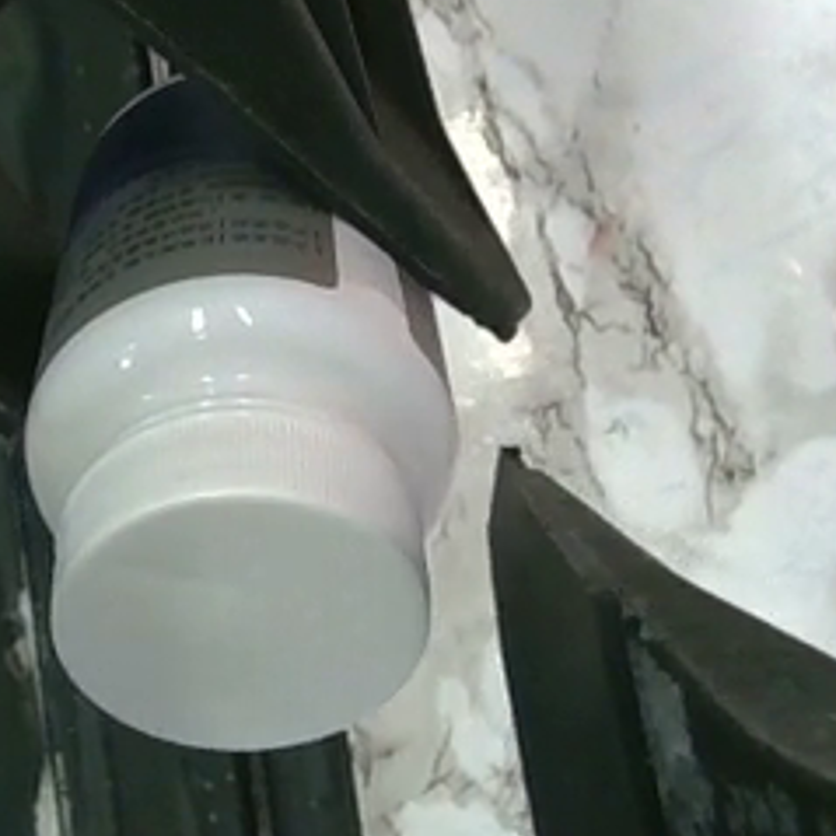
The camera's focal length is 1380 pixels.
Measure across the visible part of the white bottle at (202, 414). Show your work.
True size ≈ 4.7 cm
Edges: (35, 391), (454, 451)
Size in pixels = √((454 - 35)² + (451 - 391)²) = 423 px
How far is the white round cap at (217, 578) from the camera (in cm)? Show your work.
True size ≈ 3.6 cm
Edges: (57, 578), (424, 578)
Size in pixels = 424 - 57 = 367 px
Distance from the camera = focal length · true size / size in pixels = 1380 · 3.6 / 367 = 13.5 cm
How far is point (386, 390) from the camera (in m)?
0.147
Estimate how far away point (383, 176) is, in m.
0.160
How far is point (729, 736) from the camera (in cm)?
7.6
